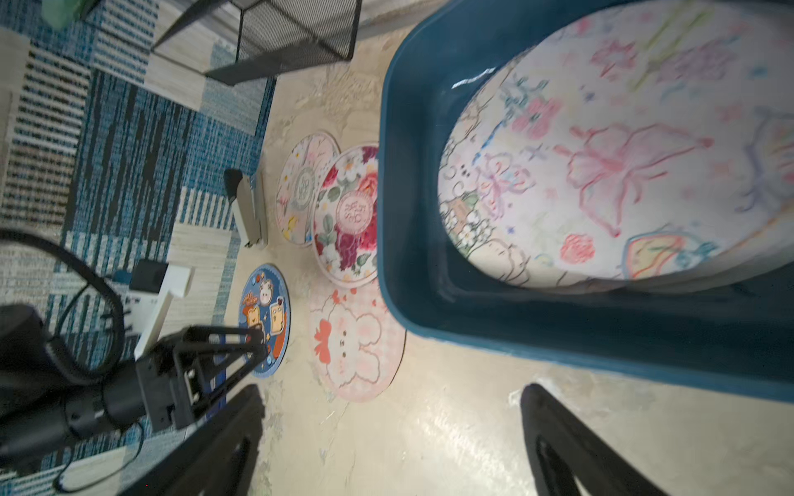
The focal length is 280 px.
<question>Tell the distance of the fingers tips to the rose coaster at <345, 205>. (Unit: millimetres)</question>
<answer>320 millimeters.</answer>
<question>To point the jaws dead-on at the top white doodle-printed coaster at <618, 157>, how much should they move horizontally and vertically in the end effector's frame? (Unit: millimetres)</question>
<answer>Right 140 millimeters, up 56 millimeters.</answer>
<question>If the gripper moves 50 millimeters in the direction it points, is it still short of the top white doodle-printed coaster at <618, 157>, or not?</question>
<answer>Yes.</answer>
